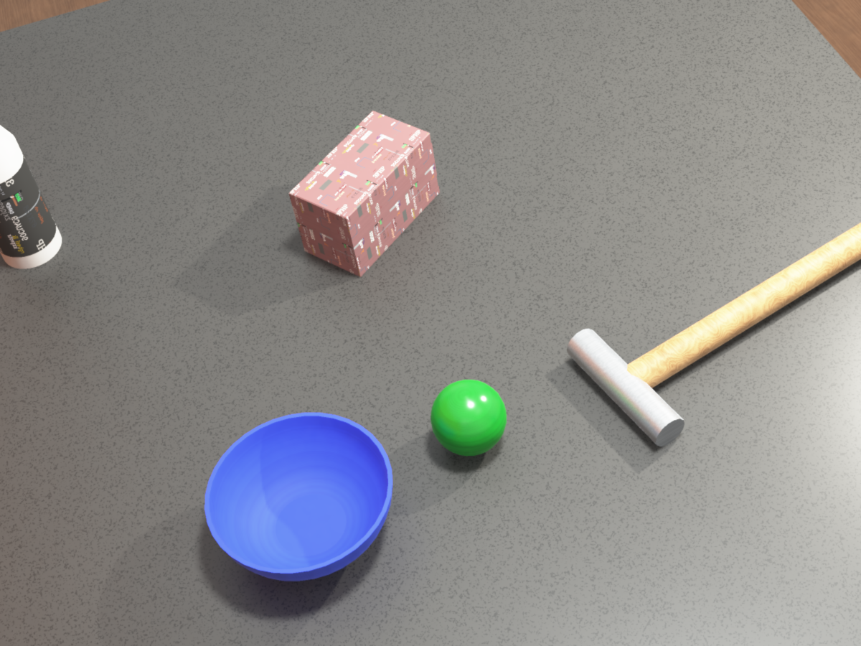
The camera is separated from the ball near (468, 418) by 98 cm.
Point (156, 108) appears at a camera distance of 133 cm.
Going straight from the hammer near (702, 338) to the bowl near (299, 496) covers 33 cm.
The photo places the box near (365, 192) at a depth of 111 cm.
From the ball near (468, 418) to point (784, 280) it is 28 cm.
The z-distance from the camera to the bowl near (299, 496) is 101 cm.
